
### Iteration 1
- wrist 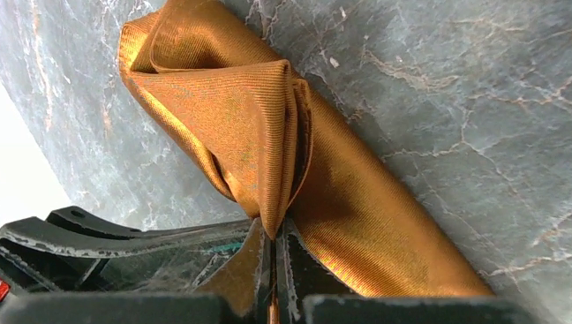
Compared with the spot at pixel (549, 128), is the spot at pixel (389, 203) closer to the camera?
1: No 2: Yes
1

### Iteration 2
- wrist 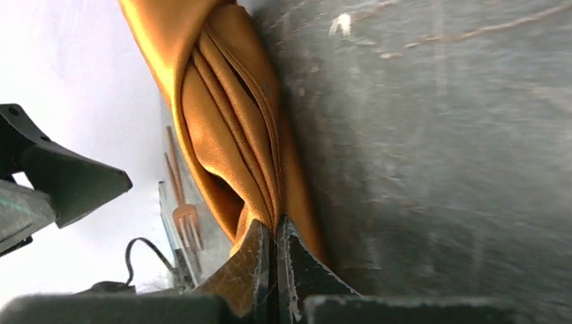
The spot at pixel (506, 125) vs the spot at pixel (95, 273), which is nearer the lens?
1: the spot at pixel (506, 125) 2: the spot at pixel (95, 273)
1
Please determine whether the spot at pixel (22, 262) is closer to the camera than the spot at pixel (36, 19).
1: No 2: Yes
1
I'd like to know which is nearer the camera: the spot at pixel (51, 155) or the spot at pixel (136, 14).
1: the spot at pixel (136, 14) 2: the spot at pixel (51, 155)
1

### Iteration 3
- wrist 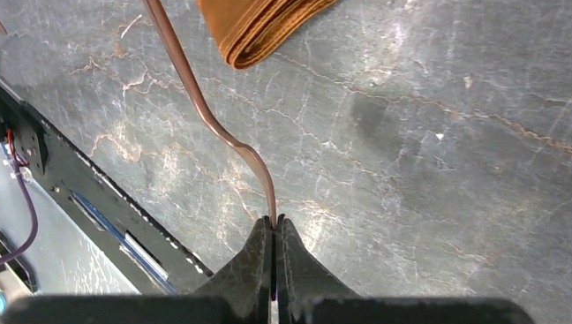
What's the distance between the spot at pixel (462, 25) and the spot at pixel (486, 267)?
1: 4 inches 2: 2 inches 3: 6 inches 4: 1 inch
1
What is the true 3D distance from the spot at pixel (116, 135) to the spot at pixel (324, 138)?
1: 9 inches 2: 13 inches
1
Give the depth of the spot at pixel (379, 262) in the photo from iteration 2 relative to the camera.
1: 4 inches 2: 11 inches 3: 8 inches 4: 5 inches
4

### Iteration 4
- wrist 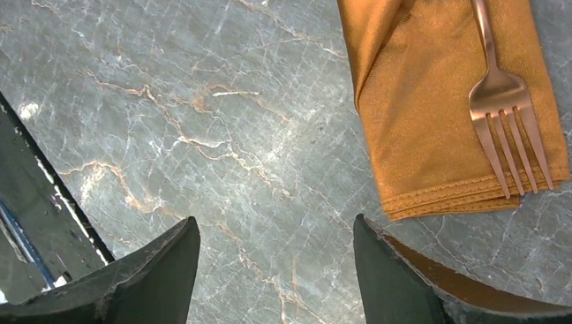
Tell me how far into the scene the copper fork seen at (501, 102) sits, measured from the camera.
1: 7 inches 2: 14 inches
1
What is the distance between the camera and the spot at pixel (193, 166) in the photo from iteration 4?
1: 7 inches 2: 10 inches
2
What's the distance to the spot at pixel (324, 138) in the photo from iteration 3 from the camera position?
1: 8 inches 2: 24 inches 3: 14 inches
1
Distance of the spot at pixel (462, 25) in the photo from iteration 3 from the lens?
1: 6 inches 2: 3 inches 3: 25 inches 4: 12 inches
1
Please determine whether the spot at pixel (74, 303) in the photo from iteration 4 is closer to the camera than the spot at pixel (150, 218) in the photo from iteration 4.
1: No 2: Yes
2
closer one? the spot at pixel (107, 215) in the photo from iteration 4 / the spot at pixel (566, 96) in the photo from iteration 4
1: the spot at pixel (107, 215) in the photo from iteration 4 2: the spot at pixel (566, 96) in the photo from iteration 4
2
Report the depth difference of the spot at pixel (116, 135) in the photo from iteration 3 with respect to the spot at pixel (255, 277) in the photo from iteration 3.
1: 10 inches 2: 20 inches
1
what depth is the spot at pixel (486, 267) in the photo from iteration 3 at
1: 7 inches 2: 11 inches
1
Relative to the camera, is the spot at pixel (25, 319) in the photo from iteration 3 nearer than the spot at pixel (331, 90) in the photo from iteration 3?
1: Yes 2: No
1
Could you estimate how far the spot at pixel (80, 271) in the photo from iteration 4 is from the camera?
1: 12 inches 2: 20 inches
1
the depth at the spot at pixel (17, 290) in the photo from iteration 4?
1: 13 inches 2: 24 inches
1
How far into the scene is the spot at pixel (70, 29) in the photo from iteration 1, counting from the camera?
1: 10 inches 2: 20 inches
1
